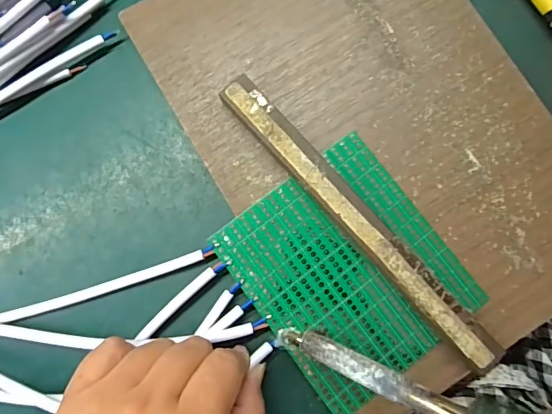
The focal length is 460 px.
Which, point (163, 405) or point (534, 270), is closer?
point (163, 405)

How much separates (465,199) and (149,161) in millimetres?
197

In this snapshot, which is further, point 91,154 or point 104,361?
point 91,154

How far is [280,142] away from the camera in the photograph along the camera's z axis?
0.864 ft

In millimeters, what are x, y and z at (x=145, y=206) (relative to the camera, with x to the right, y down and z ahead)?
(-80, -2, 288)

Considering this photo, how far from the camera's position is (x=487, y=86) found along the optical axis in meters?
0.276

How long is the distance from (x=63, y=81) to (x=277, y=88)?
0.137 meters

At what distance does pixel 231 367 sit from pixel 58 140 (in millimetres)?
180

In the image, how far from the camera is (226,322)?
0.270m

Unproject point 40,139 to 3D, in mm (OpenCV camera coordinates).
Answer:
(-148, -44, 295)

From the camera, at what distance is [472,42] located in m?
0.280

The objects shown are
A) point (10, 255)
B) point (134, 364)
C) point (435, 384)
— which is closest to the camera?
point (134, 364)

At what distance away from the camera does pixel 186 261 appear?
0.902 feet

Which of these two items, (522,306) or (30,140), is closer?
(522,306)

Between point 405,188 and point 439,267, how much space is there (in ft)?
0.168

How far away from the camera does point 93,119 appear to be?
29.5 cm

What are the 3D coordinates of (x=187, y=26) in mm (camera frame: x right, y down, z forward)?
(-56, -116, 289)

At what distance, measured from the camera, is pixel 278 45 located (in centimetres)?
28.4

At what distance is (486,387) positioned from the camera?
32.5cm

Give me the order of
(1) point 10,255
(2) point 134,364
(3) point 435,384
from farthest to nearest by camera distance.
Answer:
(1) point 10,255 > (3) point 435,384 > (2) point 134,364

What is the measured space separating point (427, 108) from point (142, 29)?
187mm

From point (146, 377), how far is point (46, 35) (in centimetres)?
21.3

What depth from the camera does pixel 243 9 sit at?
287 mm
